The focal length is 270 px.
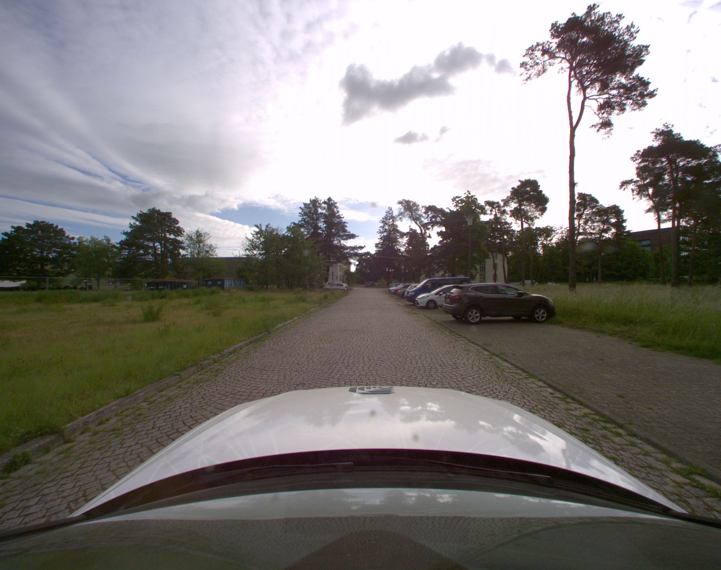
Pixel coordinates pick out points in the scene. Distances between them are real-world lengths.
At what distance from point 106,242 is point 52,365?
273 feet

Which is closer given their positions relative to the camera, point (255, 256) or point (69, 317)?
point (69, 317)

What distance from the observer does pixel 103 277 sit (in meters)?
65.9

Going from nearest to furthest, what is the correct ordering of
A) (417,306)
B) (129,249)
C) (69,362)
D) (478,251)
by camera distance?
1. (69,362)
2. (417,306)
3. (478,251)
4. (129,249)

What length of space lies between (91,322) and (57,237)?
8621cm

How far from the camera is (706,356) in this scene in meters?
5.47

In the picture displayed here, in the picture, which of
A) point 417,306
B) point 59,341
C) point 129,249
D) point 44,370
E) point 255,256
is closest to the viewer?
point 44,370

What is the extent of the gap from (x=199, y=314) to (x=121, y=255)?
76142mm

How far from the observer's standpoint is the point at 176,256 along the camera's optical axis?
6652 centimetres

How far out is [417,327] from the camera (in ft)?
31.1

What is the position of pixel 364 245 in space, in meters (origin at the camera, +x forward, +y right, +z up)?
(64.53, 1.10, 9.22)

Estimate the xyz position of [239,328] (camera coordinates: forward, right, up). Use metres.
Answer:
(8.66, -3.74, -1.33)

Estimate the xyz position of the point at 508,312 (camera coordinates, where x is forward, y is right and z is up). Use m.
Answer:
(10.48, 5.71, -1.04)

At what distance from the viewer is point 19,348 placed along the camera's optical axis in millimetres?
6698

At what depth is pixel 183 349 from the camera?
580cm

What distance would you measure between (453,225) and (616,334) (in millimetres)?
40501

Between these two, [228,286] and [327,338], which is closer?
[327,338]

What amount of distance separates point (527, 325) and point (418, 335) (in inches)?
190

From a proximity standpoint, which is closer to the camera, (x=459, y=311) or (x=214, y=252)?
(x=459, y=311)

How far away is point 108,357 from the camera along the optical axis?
221 inches

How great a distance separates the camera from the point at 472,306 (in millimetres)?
10514

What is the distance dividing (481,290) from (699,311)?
620 cm

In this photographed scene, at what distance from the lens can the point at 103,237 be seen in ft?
218
